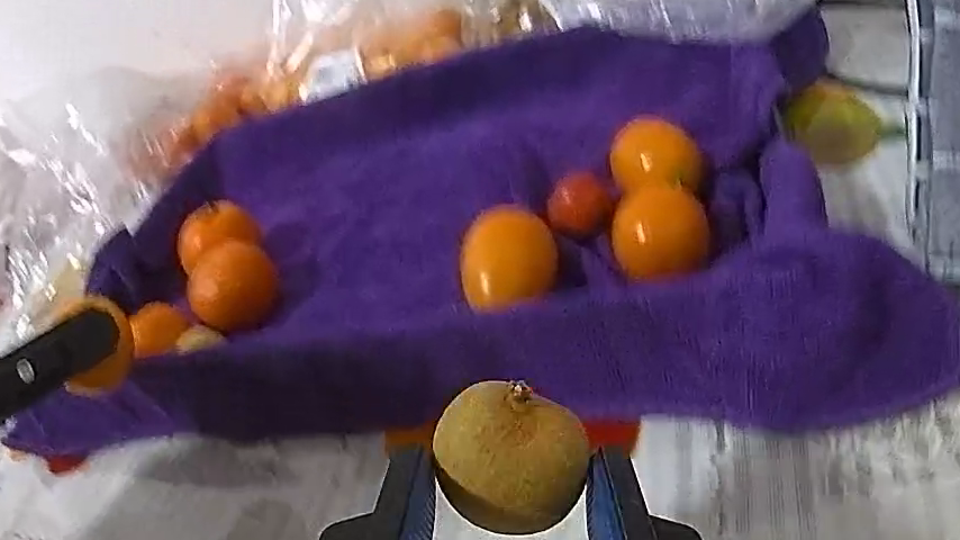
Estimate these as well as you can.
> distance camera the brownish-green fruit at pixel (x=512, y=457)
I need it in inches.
Approximately 4.4 inches
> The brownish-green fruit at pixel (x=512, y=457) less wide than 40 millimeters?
Yes
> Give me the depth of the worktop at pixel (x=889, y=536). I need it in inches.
Approximately 5.4 inches
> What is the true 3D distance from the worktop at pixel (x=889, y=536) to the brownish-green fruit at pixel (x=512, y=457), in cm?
Approximately 9.6 centimeters
